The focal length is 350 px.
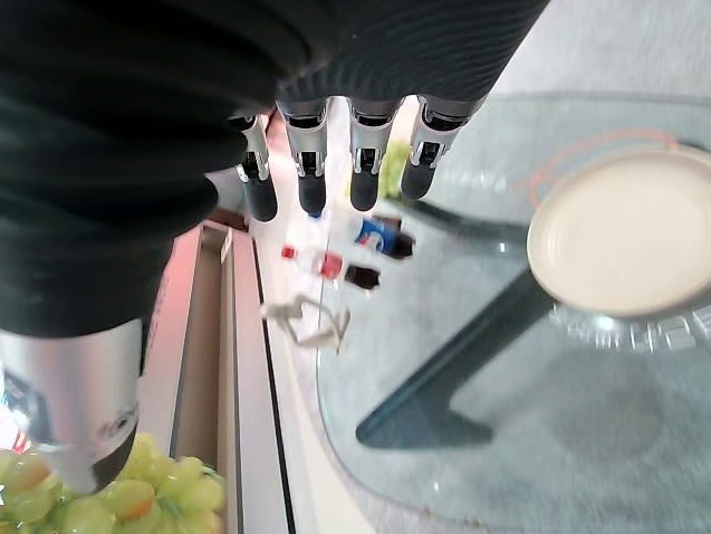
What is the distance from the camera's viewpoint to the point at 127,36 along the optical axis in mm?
42

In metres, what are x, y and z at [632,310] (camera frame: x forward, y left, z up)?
(0.380, -0.284, -0.045)

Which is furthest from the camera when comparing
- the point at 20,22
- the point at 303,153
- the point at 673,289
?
the point at 673,289

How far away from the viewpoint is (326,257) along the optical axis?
698 mm

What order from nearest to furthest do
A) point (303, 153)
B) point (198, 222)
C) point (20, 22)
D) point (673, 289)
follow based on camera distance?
point (20, 22)
point (198, 222)
point (303, 153)
point (673, 289)

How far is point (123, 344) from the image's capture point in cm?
5.8

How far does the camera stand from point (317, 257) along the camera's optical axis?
2.287 ft

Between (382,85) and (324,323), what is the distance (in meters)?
0.745

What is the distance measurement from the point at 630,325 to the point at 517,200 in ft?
0.822

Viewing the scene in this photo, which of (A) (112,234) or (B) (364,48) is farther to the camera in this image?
(B) (364,48)

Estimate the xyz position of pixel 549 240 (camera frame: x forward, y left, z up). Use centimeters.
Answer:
(45.8, -24.1, 3.1)

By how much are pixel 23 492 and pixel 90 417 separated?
192mm

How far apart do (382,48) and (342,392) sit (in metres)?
1.030

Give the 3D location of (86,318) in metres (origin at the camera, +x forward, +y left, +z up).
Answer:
(0.051, 0.040, -0.008)

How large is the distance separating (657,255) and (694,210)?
0.052m

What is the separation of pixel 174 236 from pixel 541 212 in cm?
49.0

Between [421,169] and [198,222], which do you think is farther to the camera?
[421,169]

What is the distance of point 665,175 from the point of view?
0.394 m

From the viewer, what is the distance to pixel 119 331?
0.057m

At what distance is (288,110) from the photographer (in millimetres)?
124

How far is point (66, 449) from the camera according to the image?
0.191ft

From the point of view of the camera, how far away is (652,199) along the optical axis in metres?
0.400

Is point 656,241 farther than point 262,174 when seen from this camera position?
Yes
